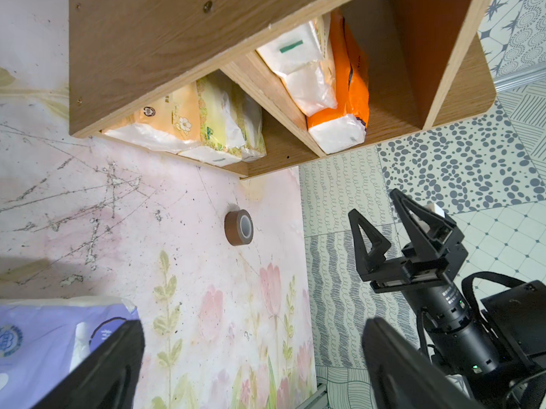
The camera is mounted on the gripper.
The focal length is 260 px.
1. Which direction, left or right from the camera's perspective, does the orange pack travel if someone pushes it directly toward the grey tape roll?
Left.
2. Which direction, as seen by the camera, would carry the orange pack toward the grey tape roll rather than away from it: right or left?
Left.
